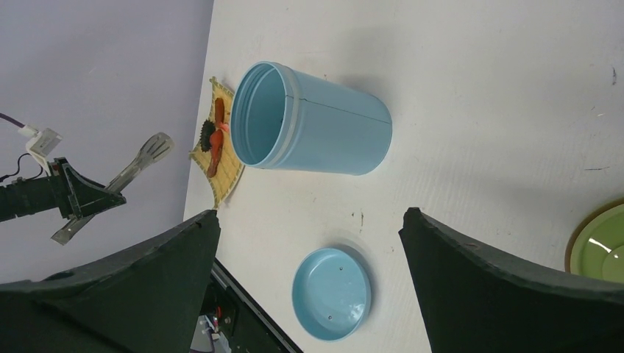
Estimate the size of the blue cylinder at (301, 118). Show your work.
Real size ≈ 18.2 cm
Edges: (231, 111), (391, 127)
Apparent size = √((391 - 231)² + (127 - 111)²) = 161 px
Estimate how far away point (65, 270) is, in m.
0.802
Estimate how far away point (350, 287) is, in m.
0.400
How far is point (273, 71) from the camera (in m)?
0.320
